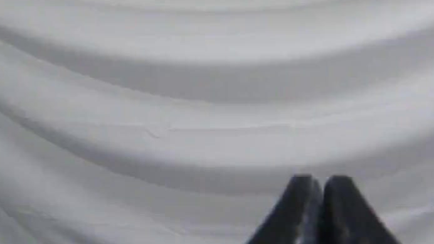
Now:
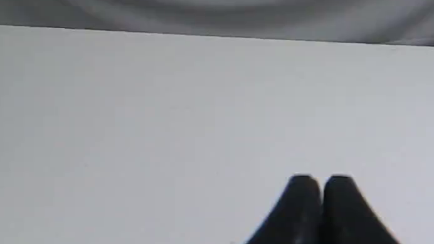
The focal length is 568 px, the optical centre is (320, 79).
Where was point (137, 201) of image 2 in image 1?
out of view
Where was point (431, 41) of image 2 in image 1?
out of view
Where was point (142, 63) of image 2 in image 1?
out of view
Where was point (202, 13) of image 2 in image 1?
out of view
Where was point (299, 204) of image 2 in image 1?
on the gripper
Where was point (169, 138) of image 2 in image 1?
out of view
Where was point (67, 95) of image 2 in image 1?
out of view
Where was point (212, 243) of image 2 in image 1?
out of view
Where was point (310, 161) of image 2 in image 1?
out of view
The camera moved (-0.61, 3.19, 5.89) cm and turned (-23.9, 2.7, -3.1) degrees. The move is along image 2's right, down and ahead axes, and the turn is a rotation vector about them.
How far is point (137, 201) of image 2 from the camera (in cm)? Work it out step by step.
In image 1: out of view, so can't triangulate
Depth by eye ≈ 43.7 cm
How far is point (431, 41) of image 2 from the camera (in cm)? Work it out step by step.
In image 1: out of view, so can't triangulate
Depth by eye ≈ 127.4 cm
